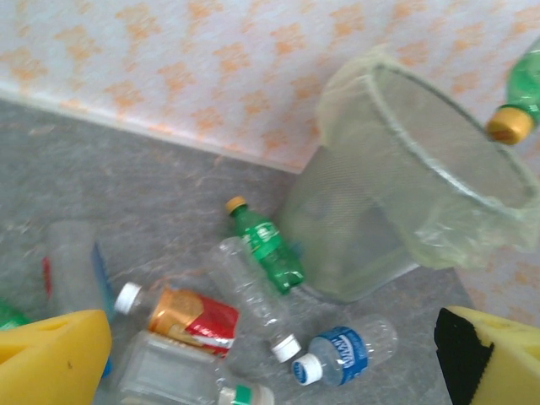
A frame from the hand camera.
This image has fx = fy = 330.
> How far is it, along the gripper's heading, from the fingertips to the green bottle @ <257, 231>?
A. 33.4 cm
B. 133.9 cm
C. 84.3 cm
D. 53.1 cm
A. 33.4 cm
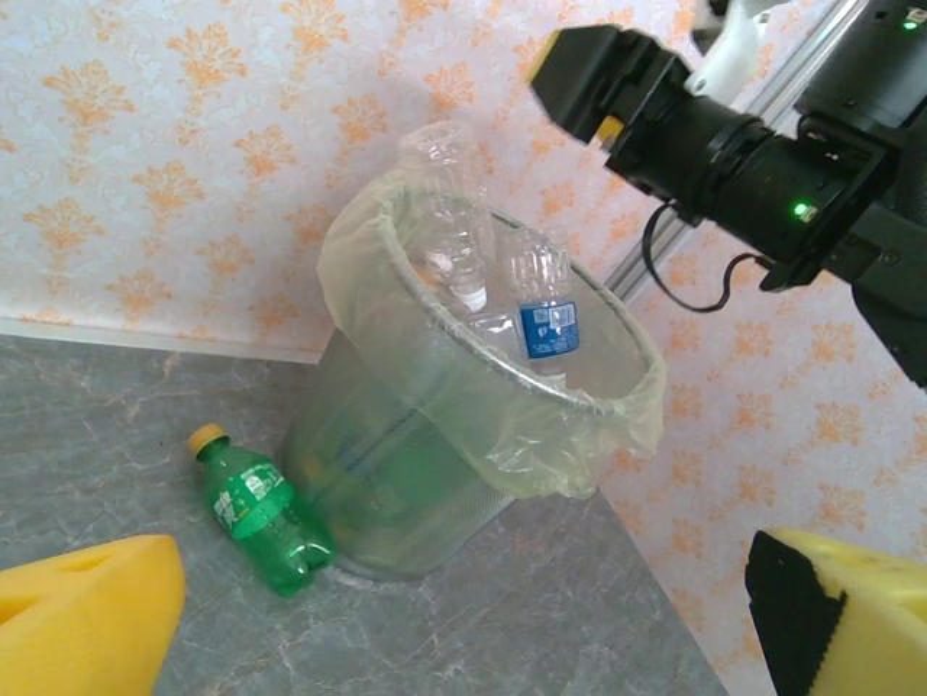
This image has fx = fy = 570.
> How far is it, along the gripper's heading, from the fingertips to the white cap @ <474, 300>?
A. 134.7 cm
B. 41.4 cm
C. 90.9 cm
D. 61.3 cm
B. 41.4 cm
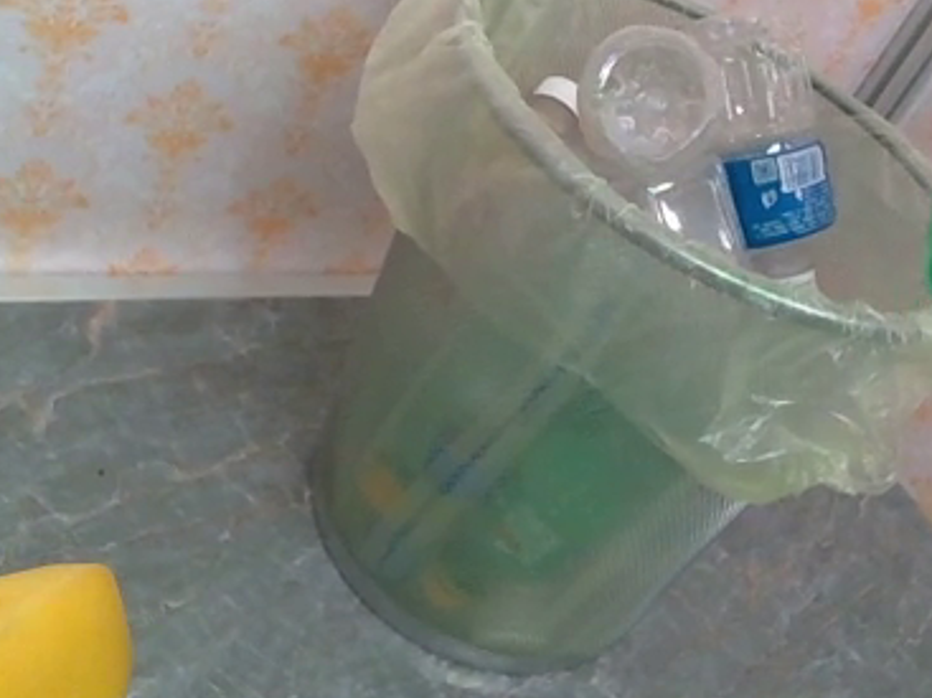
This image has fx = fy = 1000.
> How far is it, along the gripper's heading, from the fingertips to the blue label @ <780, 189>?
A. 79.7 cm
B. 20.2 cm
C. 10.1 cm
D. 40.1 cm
D. 40.1 cm
